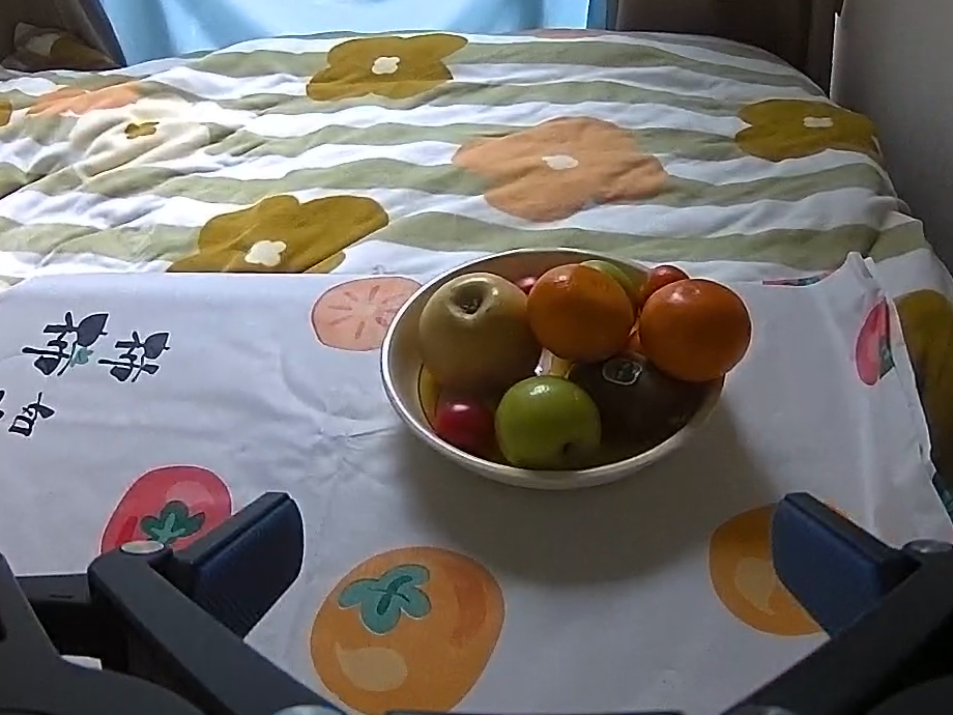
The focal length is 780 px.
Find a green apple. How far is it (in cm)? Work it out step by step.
Location: (547, 418)
Edges: (495, 422), (600, 422)
Span in pixels = 600 - 495 = 105 px
True span ≈ 5.3 cm
Depth = focal length · true span / span in pixels = 780 · 5.3 / 105 = 39.4 cm
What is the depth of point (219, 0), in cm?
160.7
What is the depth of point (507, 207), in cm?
95.6
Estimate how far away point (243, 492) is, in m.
0.403
